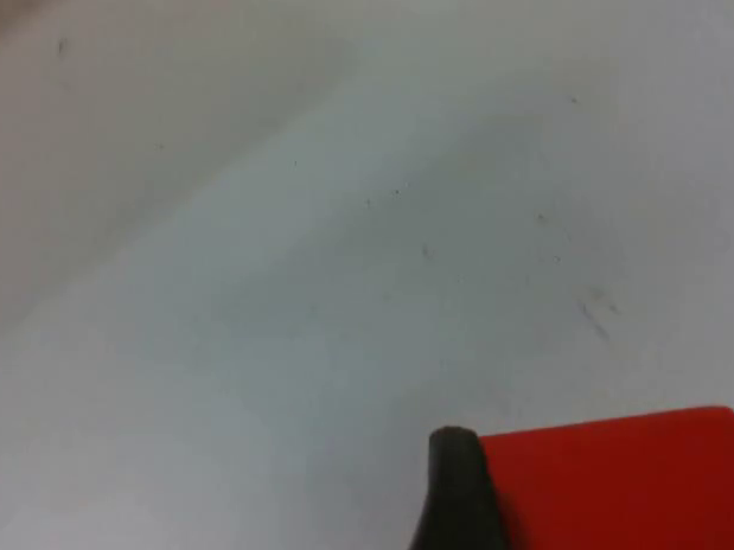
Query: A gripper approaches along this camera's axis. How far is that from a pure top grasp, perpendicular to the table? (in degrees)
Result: 12
